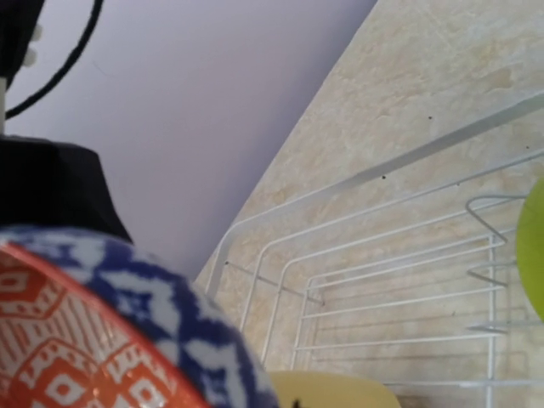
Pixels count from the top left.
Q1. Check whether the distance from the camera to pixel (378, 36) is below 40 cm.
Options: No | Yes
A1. No

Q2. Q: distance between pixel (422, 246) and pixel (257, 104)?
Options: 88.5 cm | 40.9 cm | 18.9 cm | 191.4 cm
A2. 40.9 cm

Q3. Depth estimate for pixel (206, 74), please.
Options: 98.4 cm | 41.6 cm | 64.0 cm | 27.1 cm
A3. 64.0 cm

